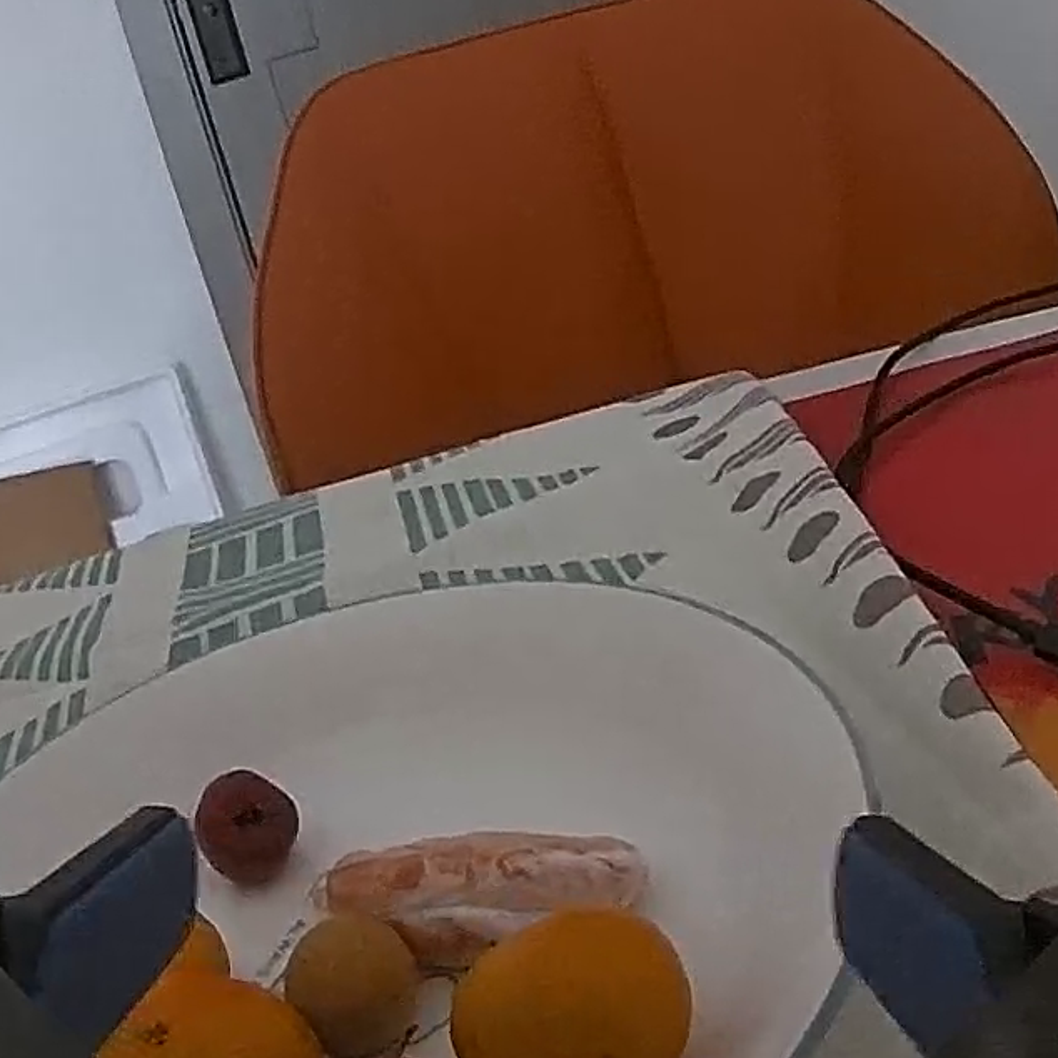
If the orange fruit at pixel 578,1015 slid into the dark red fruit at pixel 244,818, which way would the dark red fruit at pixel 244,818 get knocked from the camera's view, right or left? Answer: left
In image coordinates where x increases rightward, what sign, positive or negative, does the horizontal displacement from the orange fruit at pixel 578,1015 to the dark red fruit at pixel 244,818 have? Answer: negative
